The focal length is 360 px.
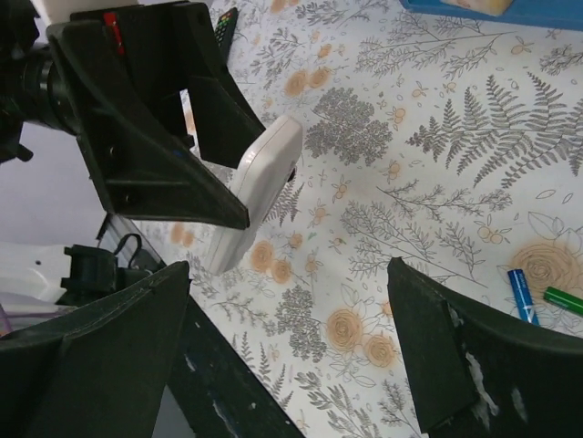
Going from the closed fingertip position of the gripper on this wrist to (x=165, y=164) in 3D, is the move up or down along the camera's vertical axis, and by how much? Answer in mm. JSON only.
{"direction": "up", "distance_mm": 49}

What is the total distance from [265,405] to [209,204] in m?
0.285

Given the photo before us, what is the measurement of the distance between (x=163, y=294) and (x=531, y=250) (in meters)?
0.258

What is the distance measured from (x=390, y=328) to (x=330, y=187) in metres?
0.163

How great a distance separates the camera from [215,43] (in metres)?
0.224

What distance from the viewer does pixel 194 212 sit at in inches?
7.84

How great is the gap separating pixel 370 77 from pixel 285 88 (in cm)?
13.8

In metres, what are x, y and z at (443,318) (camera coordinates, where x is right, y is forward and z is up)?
(0.040, 0.094, -0.025)

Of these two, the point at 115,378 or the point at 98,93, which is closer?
the point at 115,378

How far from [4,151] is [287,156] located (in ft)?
0.675

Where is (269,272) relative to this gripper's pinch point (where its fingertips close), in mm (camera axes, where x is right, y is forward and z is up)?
(-26, 280, -40)

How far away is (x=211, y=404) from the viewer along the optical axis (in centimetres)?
43.8

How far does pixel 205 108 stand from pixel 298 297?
0.755 feet

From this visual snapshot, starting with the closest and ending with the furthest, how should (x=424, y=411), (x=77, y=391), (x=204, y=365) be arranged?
(x=77, y=391) → (x=424, y=411) → (x=204, y=365)

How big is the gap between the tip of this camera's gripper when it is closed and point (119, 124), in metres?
0.116

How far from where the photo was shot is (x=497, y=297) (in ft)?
0.868

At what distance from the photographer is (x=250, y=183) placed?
180mm

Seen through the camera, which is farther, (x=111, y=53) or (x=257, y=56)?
(x=257, y=56)

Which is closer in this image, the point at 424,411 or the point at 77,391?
the point at 77,391

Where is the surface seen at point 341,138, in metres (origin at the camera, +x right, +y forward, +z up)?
(0.056, 0.407, 0.096)

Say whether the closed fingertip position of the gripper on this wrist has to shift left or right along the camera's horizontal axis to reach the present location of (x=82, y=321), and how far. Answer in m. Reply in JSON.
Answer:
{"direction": "left", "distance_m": 0.048}

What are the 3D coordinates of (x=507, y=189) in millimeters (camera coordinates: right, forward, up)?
(170, 278, 26)

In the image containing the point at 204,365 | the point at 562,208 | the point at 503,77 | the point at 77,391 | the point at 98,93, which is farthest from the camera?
the point at 204,365

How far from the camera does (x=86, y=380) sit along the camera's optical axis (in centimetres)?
7.5

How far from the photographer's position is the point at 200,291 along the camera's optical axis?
0.510 metres

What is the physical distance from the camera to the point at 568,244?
0.800 ft

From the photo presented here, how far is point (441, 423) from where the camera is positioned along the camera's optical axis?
0.096 metres
